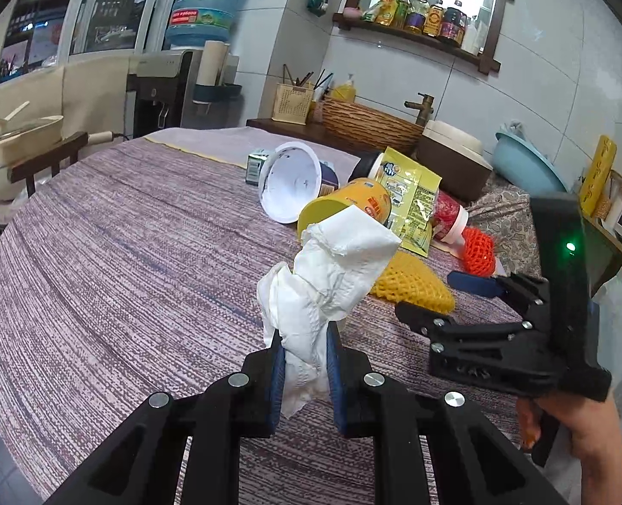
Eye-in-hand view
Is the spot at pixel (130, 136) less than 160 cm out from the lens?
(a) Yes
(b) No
a
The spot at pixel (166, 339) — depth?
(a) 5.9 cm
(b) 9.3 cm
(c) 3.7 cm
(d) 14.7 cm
d
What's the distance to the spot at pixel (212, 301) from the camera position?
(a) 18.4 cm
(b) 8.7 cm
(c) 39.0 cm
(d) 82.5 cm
a
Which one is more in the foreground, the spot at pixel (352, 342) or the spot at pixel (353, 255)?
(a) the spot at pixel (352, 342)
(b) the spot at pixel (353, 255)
b
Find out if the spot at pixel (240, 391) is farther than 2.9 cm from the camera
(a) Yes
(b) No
a
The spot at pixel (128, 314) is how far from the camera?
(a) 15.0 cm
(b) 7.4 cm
a
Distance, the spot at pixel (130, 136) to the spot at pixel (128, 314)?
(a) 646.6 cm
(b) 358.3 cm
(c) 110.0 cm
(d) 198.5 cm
c
